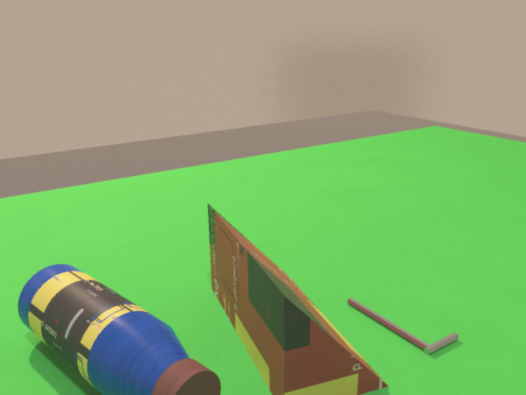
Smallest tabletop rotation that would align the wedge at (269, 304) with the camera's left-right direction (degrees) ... 70
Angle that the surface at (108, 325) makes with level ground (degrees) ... 23
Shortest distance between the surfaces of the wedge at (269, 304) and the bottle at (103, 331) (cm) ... 3.0
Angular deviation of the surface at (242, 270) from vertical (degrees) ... 0
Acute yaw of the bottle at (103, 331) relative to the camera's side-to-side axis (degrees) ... 43
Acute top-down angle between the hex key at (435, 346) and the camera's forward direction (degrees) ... 33
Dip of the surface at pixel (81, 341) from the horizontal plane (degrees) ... 58
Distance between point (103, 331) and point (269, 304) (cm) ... 8.1
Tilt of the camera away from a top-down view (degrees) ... 71
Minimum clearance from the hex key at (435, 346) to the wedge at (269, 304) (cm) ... 2.1
